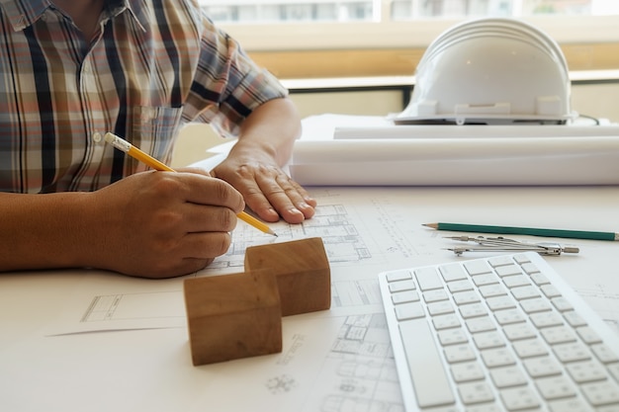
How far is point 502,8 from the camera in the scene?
2.12 meters

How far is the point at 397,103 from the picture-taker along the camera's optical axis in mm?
1877

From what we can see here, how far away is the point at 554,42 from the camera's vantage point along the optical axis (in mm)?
1067

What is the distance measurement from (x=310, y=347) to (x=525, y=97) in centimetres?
82

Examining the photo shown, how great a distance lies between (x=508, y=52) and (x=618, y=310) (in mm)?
717

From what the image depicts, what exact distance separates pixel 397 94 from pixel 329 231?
131 centimetres

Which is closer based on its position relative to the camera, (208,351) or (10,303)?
(208,351)

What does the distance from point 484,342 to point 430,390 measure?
0.21 feet

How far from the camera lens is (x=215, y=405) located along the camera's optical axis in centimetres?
34

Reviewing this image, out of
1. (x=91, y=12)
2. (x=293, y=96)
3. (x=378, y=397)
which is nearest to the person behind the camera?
(x=378, y=397)

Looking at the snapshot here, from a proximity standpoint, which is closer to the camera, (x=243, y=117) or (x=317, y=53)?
(x=243, y=117)

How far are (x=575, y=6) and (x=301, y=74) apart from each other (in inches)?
43.0

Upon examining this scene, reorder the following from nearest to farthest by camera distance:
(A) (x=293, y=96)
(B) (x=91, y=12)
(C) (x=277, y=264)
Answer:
(C) (x=277, y=264), (B) (x=91, y=12), (A) (x=293, y=96)

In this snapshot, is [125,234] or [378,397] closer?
[378,397]

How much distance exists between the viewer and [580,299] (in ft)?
1.32

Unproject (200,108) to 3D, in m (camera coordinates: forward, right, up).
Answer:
(1.08, -0.22, 0.20)

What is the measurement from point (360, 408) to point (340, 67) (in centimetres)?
175

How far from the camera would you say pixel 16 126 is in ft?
2.36

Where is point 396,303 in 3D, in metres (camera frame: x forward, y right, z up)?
(0.44, 0.07, -0.08)

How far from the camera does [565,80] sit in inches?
40.9

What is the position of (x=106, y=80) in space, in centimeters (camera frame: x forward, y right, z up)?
(80, -30, 19)

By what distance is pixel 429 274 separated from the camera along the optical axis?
0.47 meters

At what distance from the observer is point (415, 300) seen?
1.43 feet
